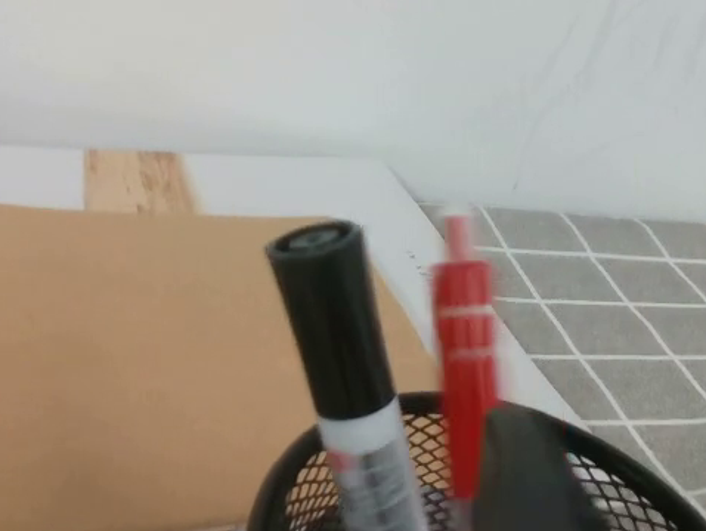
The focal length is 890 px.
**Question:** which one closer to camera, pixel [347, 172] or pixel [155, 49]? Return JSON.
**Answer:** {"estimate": "pixel [155, 49]"}

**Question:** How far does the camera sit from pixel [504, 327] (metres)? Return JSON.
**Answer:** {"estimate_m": 0.418}

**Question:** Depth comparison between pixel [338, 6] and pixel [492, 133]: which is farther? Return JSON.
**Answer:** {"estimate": "pixel [492, 133]"}

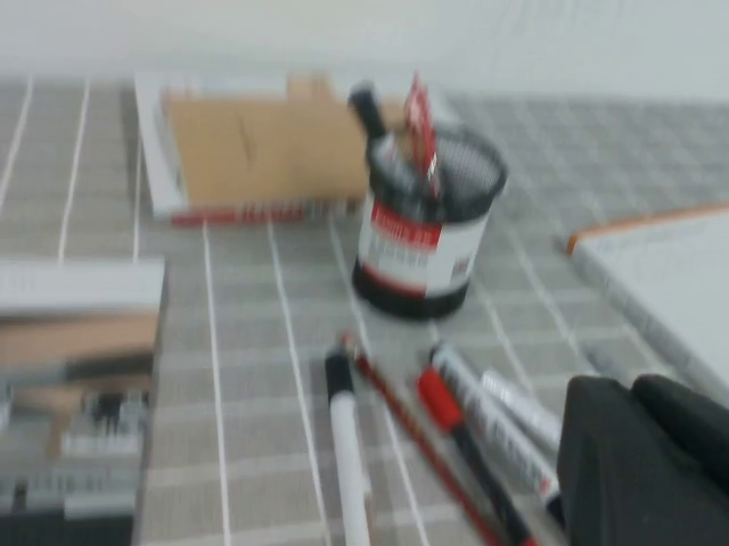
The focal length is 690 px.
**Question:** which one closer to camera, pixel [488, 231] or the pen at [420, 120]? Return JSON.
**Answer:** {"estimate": "pen at [420, 120]"}

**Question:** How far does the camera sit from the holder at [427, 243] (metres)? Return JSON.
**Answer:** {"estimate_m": 0.429}

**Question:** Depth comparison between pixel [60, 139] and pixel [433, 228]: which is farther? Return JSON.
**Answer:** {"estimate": "pixel [60, 139]"}

